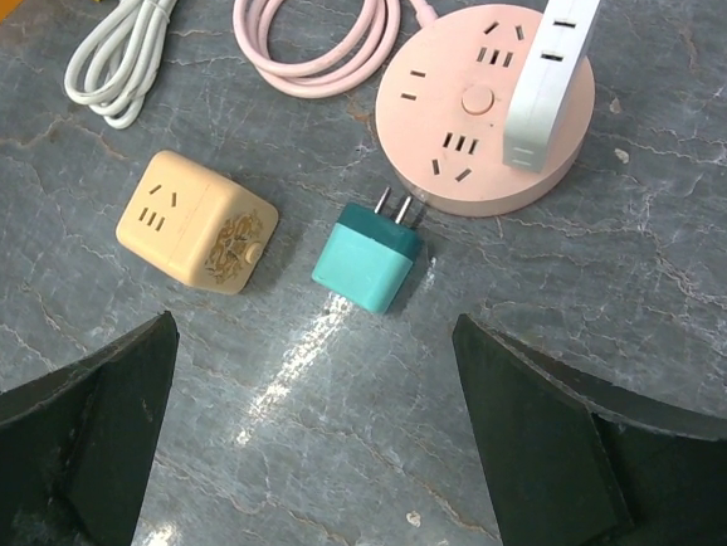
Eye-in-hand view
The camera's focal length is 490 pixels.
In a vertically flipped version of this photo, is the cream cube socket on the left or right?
left

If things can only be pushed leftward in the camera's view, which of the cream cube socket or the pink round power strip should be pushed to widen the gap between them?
the cream cube socket

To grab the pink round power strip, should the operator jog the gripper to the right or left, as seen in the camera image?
right

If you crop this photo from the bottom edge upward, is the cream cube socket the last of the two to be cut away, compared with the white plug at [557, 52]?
no

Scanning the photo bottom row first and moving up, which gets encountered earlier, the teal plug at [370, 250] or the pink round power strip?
the teal plug

